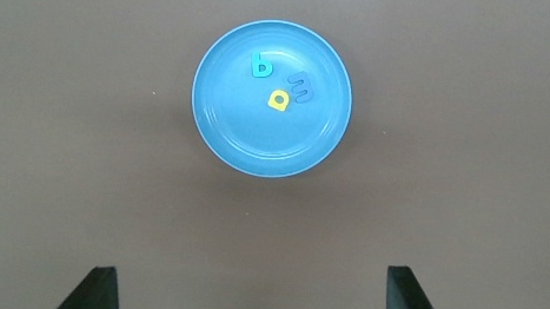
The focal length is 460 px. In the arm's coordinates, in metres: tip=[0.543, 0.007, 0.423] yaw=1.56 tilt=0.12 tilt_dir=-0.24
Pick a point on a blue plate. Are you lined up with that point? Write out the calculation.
Blue plate: pixel (272, 92)
Going straight down, the gripper lands at: (284, 84)
Gap right in the image ≈ -0.015 m
Gap up in the image ≈ -0.010 m
Image right, in the arm's axes = (cos(yaw), sin(yaw)) = (cos(1.56), sin(1.56)) = (0.011, 1.000)
Image up, in the arm's axes = (-sin(yaw), cos(yaw)) = (-1.000, 0.011)
Move = gap right × image right + gap up × image up = -0.015 × (0.011, 1.000) + (-0.010) × (-1.000, 0.011) = (0.010, -0.015) m
Goal = tip + move = (0.543, 0.007) + (0.010, -0.015) = (0.553, -0.008) m
Distance to move = √(0.010² + (-0.015)²) = 0.018 m
Lined up (within 0.02 m)? 0.018 < 0.02, so yes
